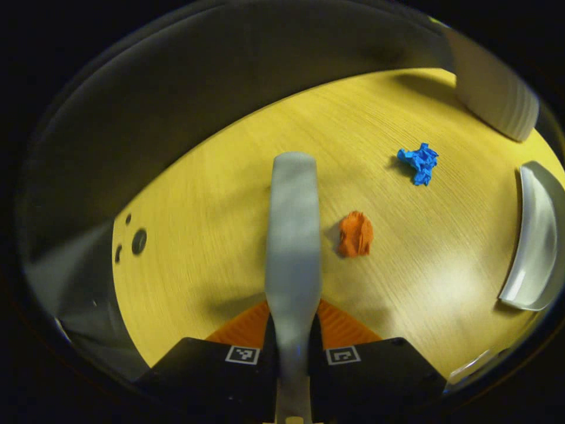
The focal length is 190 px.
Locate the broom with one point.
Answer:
(293, 235)

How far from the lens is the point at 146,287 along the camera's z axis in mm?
193

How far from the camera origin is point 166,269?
19.3 centimetres

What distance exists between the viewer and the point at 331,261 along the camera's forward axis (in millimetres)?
146

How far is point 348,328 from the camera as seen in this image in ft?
0.284

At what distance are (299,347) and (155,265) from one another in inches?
8.57

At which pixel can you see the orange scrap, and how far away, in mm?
(355,234), 143 mm

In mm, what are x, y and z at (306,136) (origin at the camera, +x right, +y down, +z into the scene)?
(29, -107, 216)

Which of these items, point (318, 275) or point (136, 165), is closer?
point (318, 275)

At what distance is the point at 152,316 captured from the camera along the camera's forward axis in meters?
0.169

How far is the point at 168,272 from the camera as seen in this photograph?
0.191m

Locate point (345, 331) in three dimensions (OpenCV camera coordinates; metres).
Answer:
(0.036, 0.079, 0.085)

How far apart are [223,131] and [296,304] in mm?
302

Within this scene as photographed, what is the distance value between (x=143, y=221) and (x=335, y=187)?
0.296 m

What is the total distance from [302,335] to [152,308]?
0.704ft

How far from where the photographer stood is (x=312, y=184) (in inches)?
5.45

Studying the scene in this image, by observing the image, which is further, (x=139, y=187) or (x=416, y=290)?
(x=139, y=187)

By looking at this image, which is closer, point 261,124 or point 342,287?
point 342,287

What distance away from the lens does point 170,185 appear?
10.33 inches
